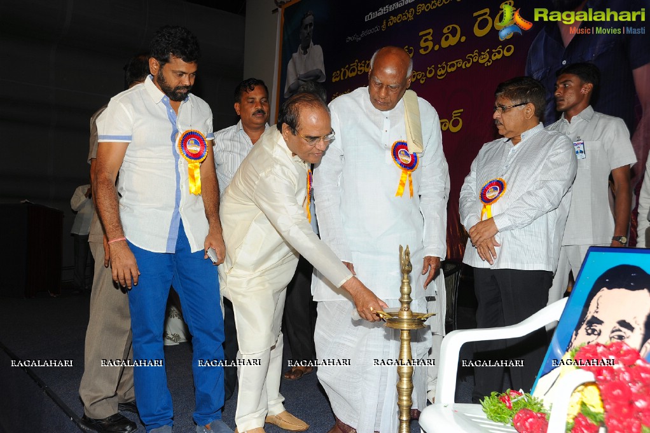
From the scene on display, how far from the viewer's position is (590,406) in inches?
51.4

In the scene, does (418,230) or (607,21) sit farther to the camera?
(607,21)

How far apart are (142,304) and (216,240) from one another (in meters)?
0.40

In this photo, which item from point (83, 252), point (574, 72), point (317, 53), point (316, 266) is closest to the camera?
point (316, 266)

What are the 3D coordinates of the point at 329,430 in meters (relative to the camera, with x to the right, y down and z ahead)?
(0.02, 0.97, 2.50)

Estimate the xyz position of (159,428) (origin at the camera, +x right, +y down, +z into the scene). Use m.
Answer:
(-0.68, 0.87, 2.26)

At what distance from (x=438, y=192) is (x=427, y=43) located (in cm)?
261

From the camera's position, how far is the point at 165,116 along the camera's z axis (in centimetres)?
234

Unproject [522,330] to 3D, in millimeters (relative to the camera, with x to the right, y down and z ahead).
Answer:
(591, 340, 1643)

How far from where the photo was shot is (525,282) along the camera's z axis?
8.30 feet

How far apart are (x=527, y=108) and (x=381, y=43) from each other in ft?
9.49

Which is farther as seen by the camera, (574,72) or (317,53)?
(317,53)

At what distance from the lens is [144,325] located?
2248 millimetres

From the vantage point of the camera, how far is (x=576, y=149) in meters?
3.10

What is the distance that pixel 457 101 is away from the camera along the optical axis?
4.54 metres

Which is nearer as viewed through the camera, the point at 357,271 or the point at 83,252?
the point at 357,271

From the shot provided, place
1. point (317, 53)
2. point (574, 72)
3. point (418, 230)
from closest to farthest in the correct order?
point (418, 230) → point (574, 72) → point (317, 53)

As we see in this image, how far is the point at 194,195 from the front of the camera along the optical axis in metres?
2.41

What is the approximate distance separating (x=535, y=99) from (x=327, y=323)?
1.44 metres

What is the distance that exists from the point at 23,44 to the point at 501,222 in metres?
6.73

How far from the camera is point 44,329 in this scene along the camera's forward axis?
4.78 m

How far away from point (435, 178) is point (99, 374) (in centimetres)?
177

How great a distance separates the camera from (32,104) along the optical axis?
7105 mm
